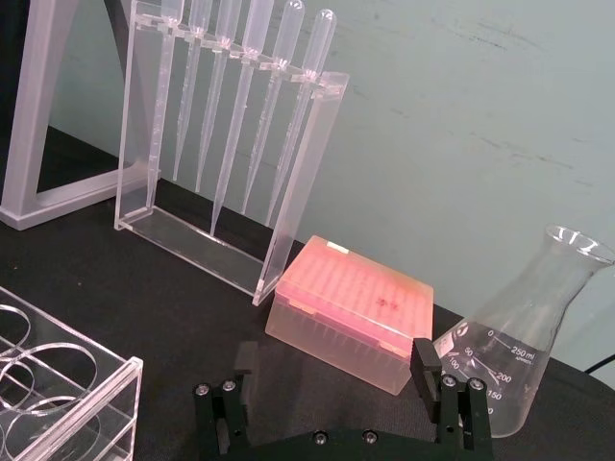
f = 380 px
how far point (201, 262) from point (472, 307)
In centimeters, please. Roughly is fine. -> 62 centimeters or so.
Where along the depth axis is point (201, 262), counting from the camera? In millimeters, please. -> 336 millimeters.
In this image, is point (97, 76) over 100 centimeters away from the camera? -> no
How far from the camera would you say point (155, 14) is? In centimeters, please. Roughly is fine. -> Close to 27 centimeters.
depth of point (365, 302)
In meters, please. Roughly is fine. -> Estimated at 0.28 meters.
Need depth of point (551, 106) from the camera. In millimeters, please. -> It's roughly 574 millimeters from the lens.
